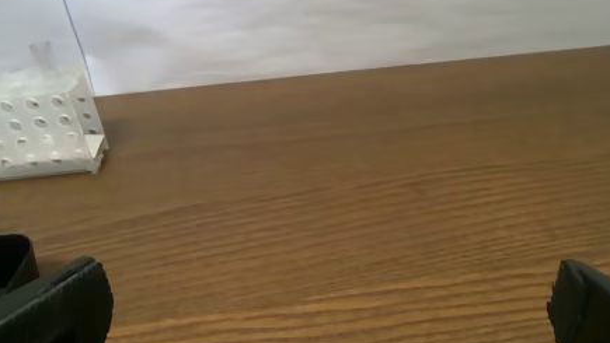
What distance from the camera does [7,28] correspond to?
1.820 ft

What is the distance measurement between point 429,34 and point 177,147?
368 mm

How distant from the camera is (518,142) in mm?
458

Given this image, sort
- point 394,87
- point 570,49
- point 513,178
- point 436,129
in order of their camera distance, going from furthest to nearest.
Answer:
point 570,49
point 394,87
point 436,129
point 513,178

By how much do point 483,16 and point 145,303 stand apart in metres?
0.545

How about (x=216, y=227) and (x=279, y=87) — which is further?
(x=279, y=87)

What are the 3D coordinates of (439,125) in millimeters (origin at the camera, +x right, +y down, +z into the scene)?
(148, -51, 495)

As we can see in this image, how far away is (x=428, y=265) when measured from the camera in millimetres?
331

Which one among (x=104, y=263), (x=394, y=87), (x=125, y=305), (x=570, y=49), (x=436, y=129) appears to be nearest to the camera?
(x=125, y=305)

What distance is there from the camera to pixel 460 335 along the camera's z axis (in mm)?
283

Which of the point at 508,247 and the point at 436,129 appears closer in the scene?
the point at 508,247

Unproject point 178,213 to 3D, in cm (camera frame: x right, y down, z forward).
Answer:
(-10.7, 3.5, 40.2)

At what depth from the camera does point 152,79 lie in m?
0.608

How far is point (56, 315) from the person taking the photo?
0.086 metres

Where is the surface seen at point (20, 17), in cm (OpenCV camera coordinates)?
(-33.6, -18.3, 54.9)

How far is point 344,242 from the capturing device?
0.357 m

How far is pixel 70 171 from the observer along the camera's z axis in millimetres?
465

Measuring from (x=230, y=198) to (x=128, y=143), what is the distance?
0.165 metres

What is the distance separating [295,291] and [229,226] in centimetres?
9.2

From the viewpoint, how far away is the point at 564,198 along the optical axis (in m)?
0.381

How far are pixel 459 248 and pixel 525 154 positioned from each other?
0.157 metres

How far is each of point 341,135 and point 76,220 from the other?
0.862 feet

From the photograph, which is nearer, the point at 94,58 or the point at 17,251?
the point at 17,251
